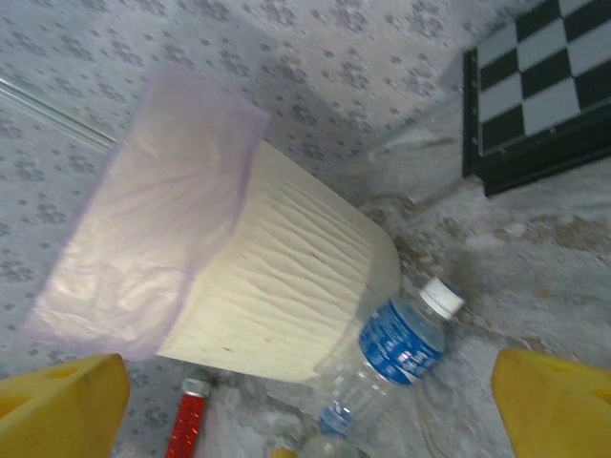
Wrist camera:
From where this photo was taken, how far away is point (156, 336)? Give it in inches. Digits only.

11.1

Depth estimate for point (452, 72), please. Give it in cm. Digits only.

46.6

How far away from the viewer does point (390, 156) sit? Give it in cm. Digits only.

52.7

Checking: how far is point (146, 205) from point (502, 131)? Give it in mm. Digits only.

305

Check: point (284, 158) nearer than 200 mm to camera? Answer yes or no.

No

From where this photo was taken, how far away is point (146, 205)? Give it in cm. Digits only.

24.3

